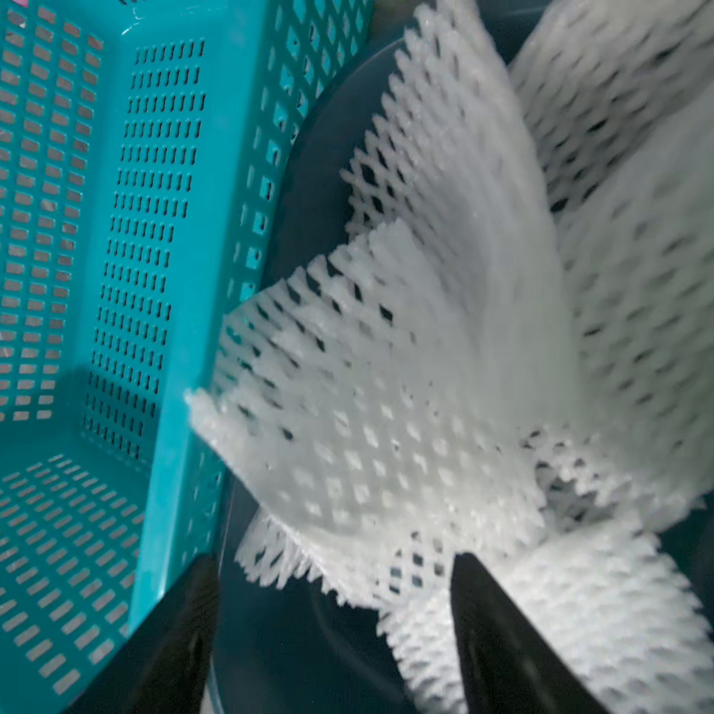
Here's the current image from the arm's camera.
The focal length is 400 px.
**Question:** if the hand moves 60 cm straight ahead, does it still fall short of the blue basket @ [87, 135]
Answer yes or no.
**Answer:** No

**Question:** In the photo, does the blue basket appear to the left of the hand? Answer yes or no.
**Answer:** Yes

